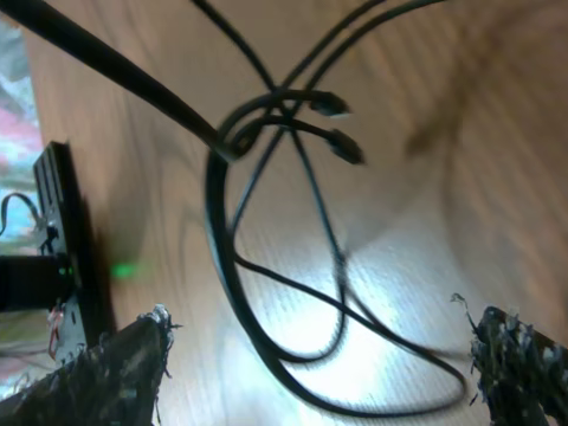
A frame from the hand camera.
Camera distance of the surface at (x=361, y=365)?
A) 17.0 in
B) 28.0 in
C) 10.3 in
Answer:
C
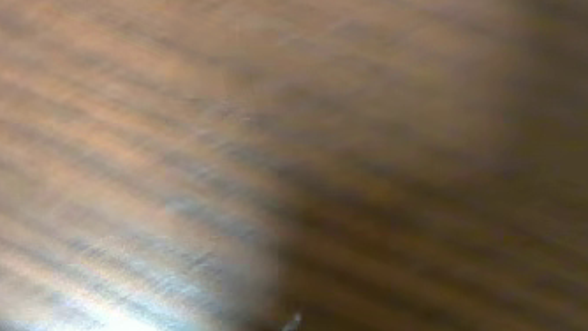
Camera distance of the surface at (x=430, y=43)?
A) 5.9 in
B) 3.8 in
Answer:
B
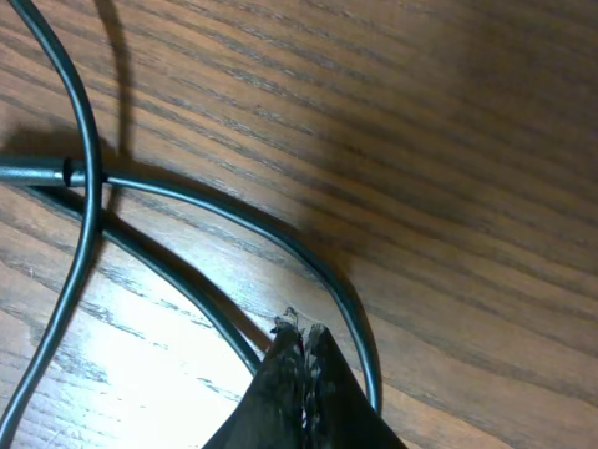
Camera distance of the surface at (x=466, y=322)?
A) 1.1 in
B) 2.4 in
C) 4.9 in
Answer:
C
